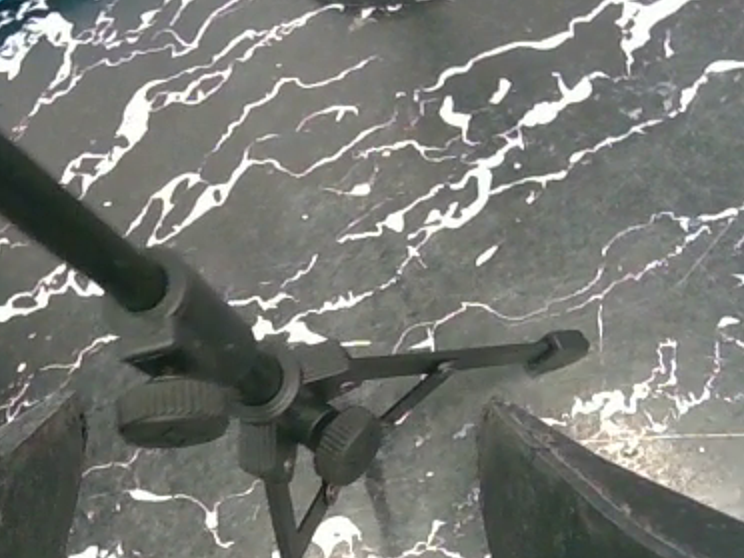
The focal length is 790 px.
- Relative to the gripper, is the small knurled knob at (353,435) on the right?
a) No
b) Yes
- b
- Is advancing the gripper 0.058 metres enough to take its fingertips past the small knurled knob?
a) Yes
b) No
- a
